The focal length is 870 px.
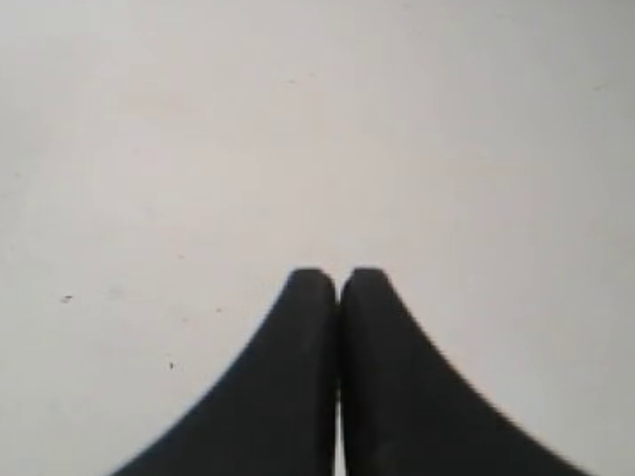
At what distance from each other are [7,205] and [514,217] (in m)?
0.240

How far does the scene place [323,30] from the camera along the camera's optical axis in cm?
54.3

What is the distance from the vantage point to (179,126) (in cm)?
46.7

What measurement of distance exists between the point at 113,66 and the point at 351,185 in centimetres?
18.3

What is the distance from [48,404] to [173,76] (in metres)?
0.231

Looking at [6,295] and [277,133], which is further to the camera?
[277,133]

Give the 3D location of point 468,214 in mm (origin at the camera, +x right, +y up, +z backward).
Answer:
(71, 11, -409)

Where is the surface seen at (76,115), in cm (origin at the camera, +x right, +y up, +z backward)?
(-13.2, 6.7, -47.6)

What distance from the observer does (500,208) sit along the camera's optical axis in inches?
16.16

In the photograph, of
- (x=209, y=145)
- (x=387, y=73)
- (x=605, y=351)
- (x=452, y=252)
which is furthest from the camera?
(x=387, y=73)

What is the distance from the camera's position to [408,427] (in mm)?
78

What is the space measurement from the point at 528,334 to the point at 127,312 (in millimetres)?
163

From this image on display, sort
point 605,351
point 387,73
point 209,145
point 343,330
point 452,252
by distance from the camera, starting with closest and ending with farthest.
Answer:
point 343,330 → point 605,351 → point 452,252 → point 209,145 → point 387,73

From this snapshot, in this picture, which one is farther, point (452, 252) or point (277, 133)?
point (277, 133)

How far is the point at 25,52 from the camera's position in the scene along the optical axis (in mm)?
529

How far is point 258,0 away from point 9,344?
0.310m

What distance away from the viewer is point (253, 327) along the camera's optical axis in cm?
35.9

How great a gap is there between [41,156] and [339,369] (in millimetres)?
377

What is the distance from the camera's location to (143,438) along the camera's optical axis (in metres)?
0.321

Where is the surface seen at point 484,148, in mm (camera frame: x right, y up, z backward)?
(86, 46, -446)

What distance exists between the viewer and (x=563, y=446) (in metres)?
0.315

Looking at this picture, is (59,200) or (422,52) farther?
(422,52)

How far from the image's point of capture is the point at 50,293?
37.5 cm
